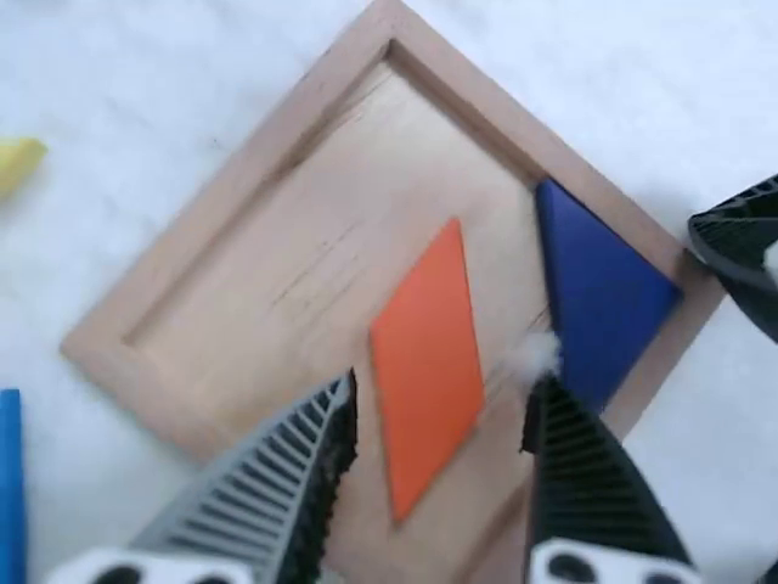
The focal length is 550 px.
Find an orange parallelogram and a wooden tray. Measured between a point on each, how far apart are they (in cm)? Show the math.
Orange parallelogram: pixel (426, 378), depth ~ 14.1 cm
Wooden tray: pixel (232, 181), depth ~ 14.2 cm
Gap across the image ~ 7.1 cm
Depth gap = 14.2 - 14.1 = 0.1 cm
Straight-line distance = sqrt(gap across the image**2 + depth gap**2) = sqrt(7.1**2 + 0.1**2) = 7.1 cm
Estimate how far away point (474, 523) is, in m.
0.14
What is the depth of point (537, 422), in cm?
11.1
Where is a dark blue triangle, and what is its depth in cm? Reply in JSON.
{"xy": [596, 305], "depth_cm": 14.3}
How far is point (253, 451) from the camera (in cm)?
9.7
